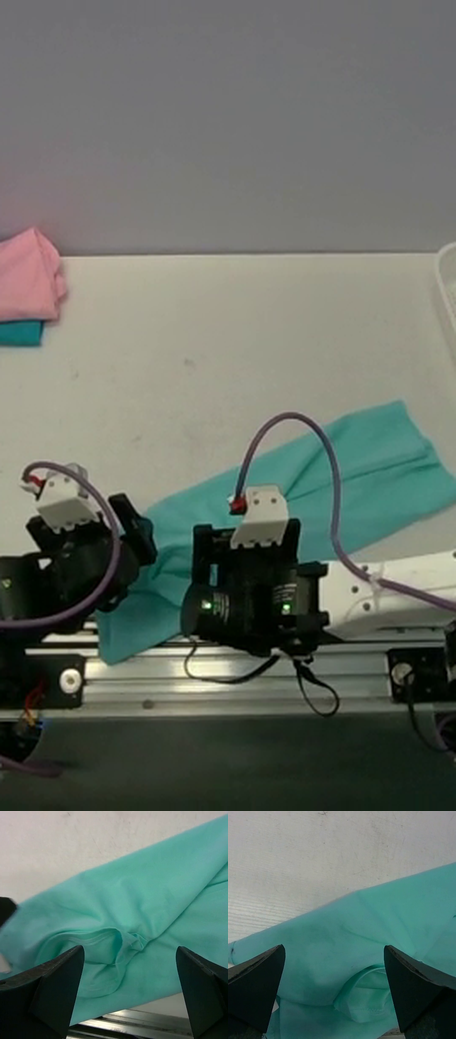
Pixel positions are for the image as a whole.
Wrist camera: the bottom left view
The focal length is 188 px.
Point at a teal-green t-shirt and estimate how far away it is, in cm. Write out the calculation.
Position in the image: (178, 906)
Opposite edges: (127, 855), (172, 994)
Size in pixels = √((172 - 127)² + (994 - 855)²) = 146 px
Actual size ≈ 20.1 cm
Depth = focal length · actual size / size in pixels = 188 · 20.1 / 146 = 25.9 cm
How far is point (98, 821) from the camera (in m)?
0.298
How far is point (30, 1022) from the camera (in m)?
0.073
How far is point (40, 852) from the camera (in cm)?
30.4
